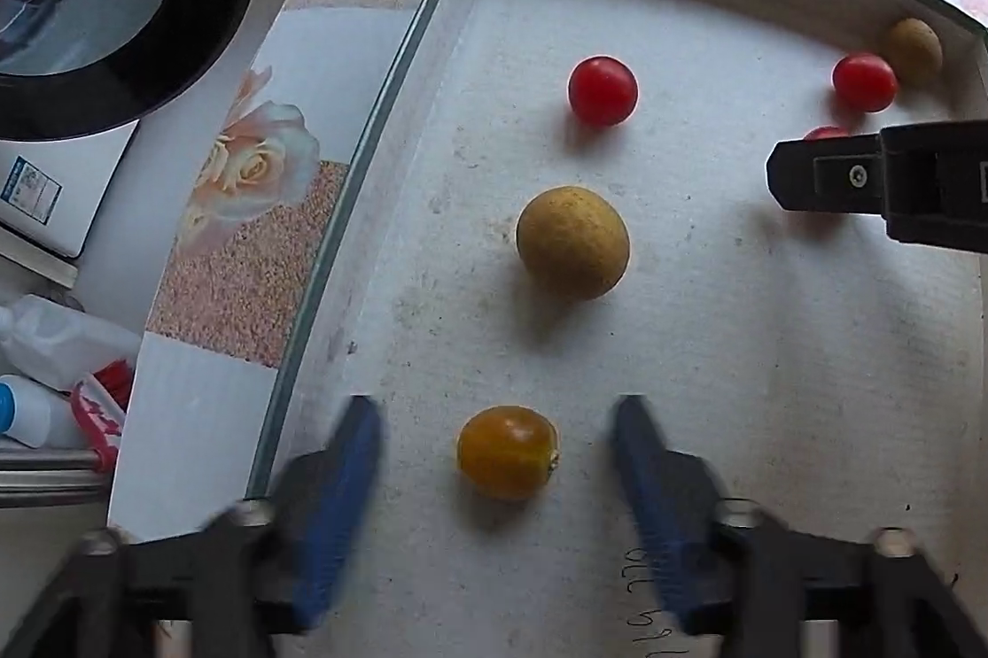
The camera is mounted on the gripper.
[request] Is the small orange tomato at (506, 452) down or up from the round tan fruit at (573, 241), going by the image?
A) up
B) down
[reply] B
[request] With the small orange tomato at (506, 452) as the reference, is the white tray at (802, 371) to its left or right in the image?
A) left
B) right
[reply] B
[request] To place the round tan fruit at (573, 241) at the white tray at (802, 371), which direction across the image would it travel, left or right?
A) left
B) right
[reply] B
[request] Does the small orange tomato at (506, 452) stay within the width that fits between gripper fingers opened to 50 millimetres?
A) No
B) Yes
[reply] B
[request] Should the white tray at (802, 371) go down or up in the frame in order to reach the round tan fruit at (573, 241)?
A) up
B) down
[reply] A
